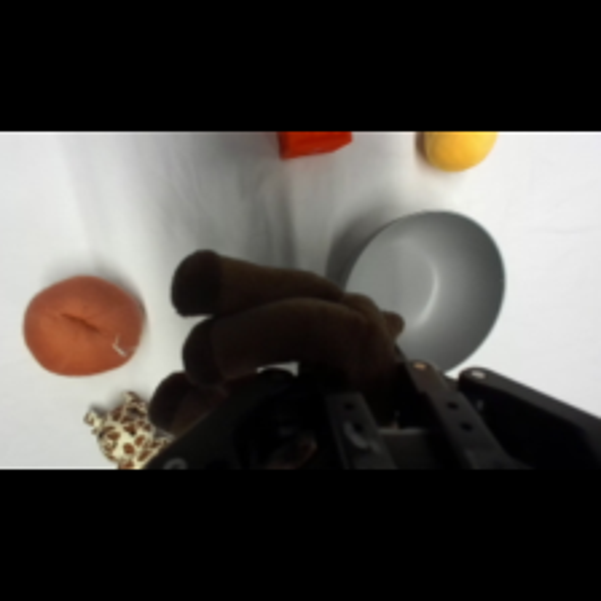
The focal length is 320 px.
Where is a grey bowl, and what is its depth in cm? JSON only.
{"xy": [441, 272], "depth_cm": 37.7}
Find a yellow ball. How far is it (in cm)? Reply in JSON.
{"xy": [446, 151], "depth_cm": 30.7}
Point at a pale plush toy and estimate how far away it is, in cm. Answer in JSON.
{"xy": [127, 435], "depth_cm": 34.6}
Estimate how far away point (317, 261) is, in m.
0.359
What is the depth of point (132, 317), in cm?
30.9
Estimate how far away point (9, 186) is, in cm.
28.7
